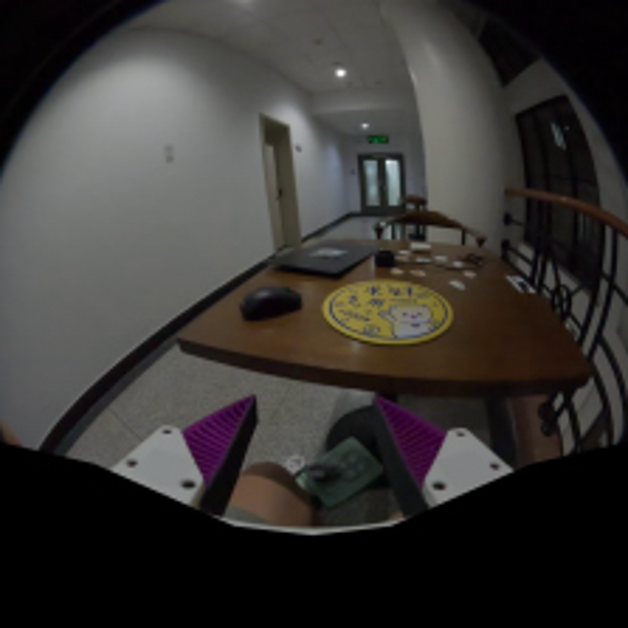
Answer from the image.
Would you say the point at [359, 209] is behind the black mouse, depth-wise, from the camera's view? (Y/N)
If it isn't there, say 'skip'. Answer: Y
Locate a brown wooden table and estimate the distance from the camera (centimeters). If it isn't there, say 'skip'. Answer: [449, 359], 27cm
